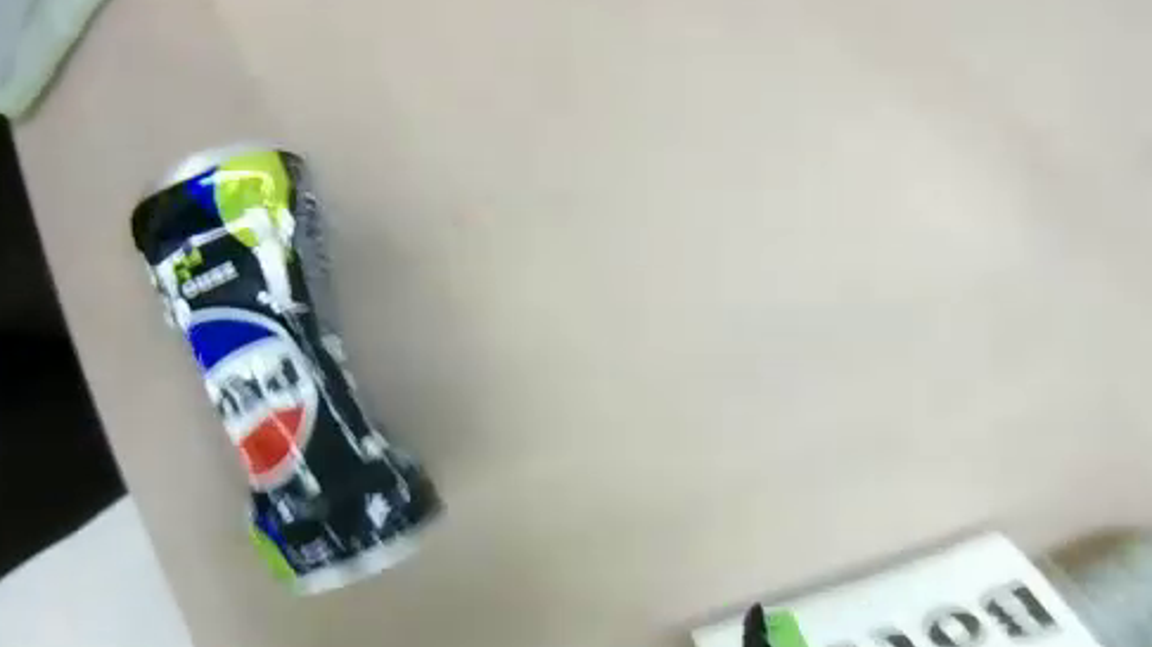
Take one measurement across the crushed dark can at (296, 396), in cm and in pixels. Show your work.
Actual size ≈ 11.3 cm
Opposite edges: (201, 160), (369, 575)
Size in the image = √((369 − 201)² + (575 − 160)²) = 448 px
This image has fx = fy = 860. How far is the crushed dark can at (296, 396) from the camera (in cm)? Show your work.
Depth = focal length × actual size ÷ size in the image = 860 × 11.3 ÷ 448 = 21.7 cm
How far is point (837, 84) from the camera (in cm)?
23.5
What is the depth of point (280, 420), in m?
0.210
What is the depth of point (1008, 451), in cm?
24.4
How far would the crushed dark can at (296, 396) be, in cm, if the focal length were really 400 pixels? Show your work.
Depth = focal length × actual size ÷ size in the image = 400 × 11.3 ÷ 448 = 10.1 cm
